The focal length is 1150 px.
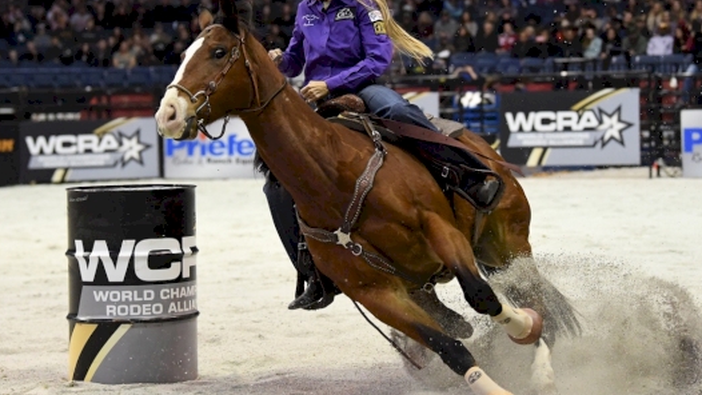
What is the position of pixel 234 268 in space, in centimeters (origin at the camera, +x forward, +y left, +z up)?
(1011, 102, -62)

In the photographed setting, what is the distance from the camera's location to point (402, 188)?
5.21 m

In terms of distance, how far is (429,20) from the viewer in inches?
966

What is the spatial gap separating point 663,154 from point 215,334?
11264 millimetres

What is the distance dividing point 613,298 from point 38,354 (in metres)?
3.40

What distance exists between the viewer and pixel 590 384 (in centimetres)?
565

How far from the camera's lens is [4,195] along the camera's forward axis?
55.2 ft

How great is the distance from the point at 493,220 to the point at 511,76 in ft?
41.2

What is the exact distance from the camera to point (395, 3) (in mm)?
25953

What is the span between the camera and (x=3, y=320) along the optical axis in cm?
802

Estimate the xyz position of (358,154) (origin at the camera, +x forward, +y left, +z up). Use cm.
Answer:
(524, -3, 20)

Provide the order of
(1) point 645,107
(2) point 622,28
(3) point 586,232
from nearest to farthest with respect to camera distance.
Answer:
1. (3) point 586,232
2. (1) point 645,107
3. (2) point 622,28

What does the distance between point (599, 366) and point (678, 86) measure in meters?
12.4

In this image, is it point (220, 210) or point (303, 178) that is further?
point (220, 210)

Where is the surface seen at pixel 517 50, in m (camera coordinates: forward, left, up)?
(21.47, -3.10, 2.75)

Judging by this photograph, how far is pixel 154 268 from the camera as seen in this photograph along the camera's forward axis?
19.6ft

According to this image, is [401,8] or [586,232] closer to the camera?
[586,232]

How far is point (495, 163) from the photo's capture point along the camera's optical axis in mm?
6043

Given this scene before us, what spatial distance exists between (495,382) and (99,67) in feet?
66.7

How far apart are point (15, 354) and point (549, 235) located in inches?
228

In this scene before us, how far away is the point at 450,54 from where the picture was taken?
2185cm

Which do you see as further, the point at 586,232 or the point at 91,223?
the point at 586,232

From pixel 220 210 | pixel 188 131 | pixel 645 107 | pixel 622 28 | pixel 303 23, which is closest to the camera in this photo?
pixel 188 131
